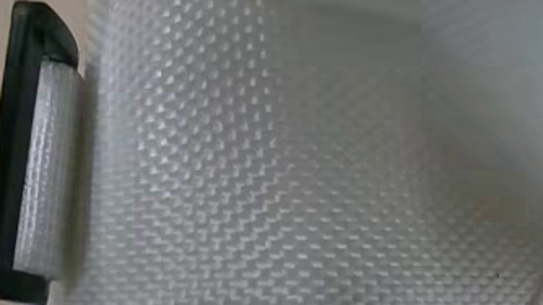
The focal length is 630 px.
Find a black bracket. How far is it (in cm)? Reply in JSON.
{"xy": [41, 41], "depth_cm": 7.3}
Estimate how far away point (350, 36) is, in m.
0.071
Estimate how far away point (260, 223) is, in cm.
7.0
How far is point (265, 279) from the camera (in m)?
0.068
